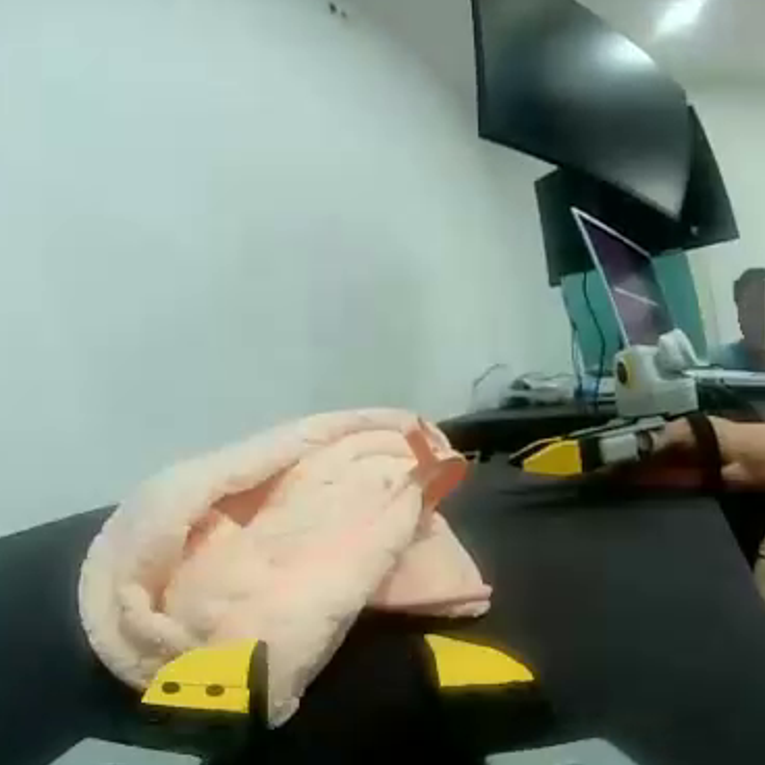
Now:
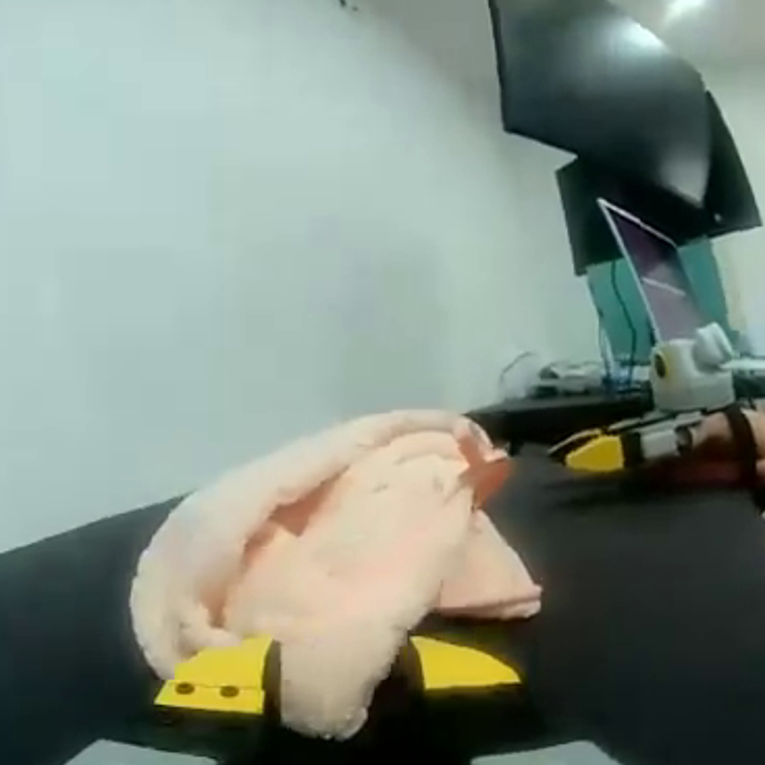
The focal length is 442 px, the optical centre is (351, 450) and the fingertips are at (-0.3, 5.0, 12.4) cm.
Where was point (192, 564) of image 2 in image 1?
[137, 548]
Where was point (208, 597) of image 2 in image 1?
[151, 582]
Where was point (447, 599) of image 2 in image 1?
[394, 595]
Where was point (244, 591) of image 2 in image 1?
[185, 577]
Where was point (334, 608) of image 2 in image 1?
[274, 597]
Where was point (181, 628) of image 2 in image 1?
[123, 612]
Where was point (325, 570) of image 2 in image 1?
[267, 560]
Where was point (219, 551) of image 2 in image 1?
[163, 537]
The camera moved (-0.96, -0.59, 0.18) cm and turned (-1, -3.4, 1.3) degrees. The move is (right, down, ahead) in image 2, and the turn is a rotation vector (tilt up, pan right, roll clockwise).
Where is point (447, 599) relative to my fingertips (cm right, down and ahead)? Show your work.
Same point in image 1: (394, 595)
Lens distortion: too large to triangulate
Depth by eye ≈ 18.4 cm
Right of the camera ≈ 4.3 cm
Down from the camera ≈ 6.6 cm
From the fingertips = (right, down, depth) - fingertips = (4.3, 6.6, 18.4) - (-0.3, 5.0, 12.4) = (4.6, 1.6, 6.0) cm
Between the fingers? no
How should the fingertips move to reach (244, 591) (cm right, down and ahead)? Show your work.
Same point in image 1: (185, 577)
Lens distortion: too large to triangulate
Depth by eye ≈ 14.8 cm
Right of the camera ≈ -3.8 cm
Down from the camera ≈ 5.0 cm
From the fingertips = (right, down, depth) - fingertips = (-3.8, 5.0, 14.8) - (-0.3, 5.0, 12.4) = (-3.5, 0.0, 2.4) cm
Between the fingers? no
